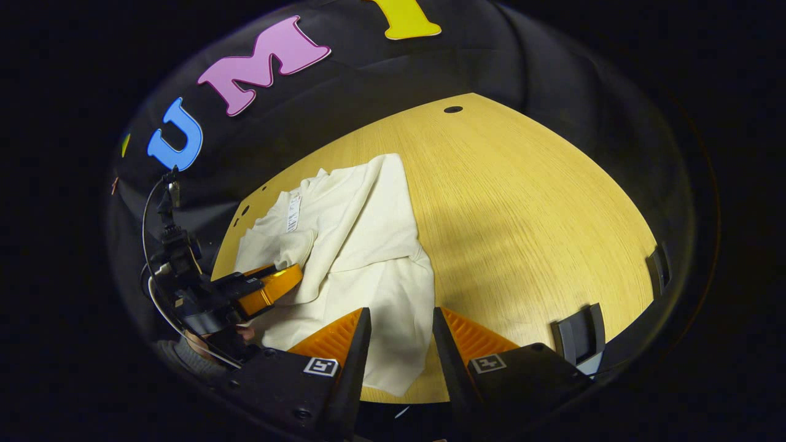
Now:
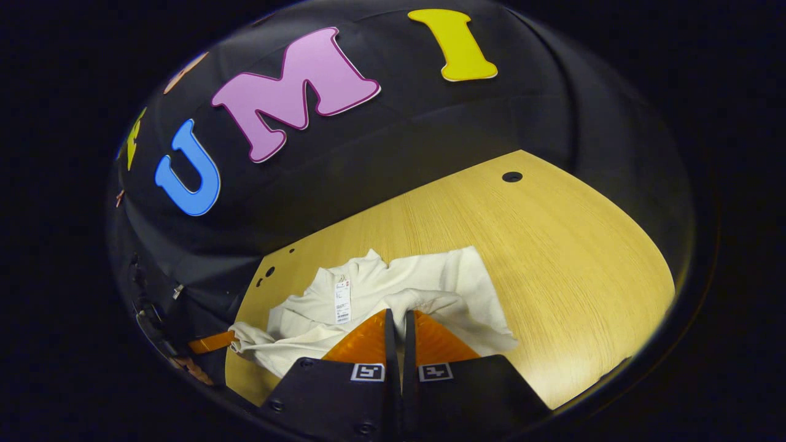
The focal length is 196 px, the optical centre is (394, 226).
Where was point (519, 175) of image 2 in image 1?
[460, 108]
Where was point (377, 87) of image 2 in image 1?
[328, 50]
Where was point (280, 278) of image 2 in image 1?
[252, 213]
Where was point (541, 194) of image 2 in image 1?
[474, 120]
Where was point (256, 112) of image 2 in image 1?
[233, 80]
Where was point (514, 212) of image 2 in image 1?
[442, 133]
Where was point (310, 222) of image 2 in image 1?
[278, 161]
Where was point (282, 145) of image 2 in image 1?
[252, 99]
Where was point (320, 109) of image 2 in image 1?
[282, 71]
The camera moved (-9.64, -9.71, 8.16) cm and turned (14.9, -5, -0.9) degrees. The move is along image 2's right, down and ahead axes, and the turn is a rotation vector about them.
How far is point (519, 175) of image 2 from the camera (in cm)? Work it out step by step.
Match in image 1: (460, 108)
Lens distortion: too large to triangulate
Estimated depth ≈ 42.2 cm
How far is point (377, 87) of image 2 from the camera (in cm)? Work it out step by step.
Match in image 1: (328, 50)
Lens distortion: too large to triangulate
Estimated depth ≈ 32.8 cm
